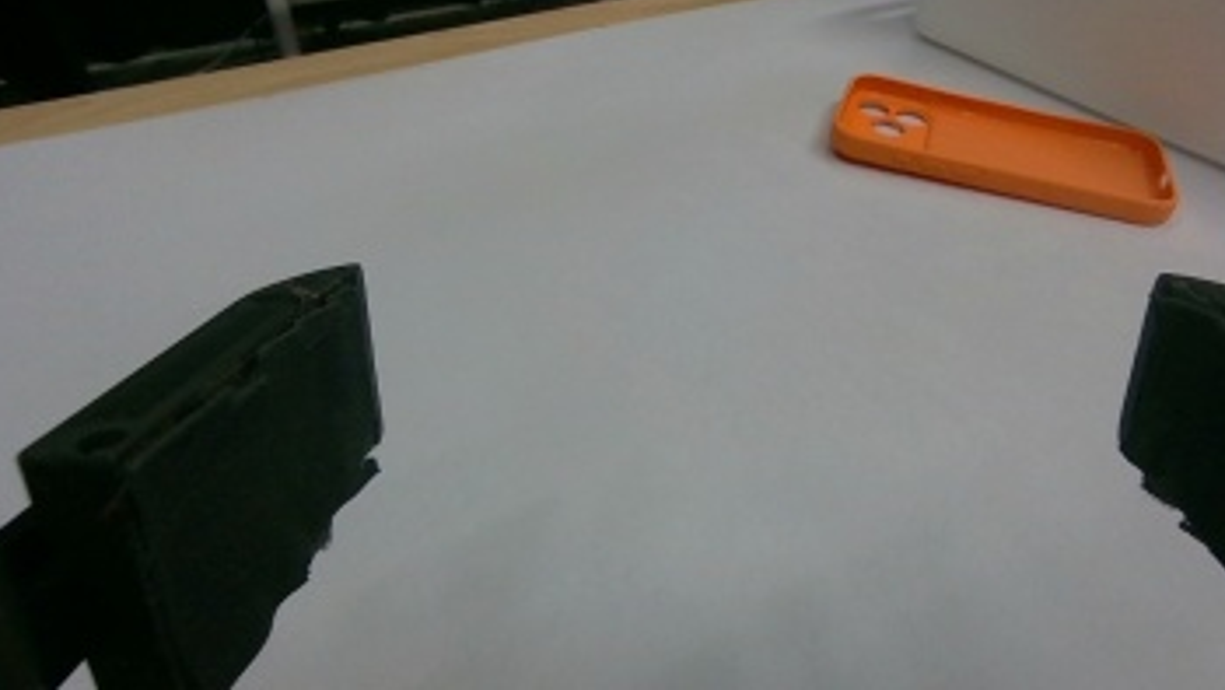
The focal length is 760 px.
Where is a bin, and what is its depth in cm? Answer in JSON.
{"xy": [1198, 15], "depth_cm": 34.7}
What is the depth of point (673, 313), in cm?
26.7
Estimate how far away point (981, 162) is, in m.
0.357
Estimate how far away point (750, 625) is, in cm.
18.0
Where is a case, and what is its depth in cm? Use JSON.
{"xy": [1002, 148], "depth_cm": 36.9}
